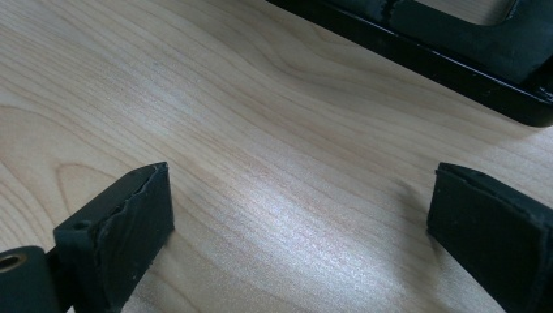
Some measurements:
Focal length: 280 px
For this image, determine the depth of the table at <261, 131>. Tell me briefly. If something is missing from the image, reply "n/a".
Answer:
4.6 in from the camera.
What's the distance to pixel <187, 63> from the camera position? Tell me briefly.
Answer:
Approximately 5.3 in.
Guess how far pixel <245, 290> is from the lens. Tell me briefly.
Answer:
Estimated at 3.6 in.
